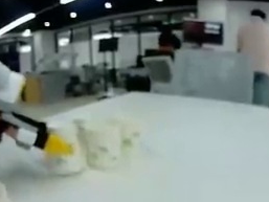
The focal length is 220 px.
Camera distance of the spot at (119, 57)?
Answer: About 6.13 m
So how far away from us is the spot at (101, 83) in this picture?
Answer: About 6.12 m
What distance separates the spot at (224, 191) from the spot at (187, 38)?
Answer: About 2.89 m
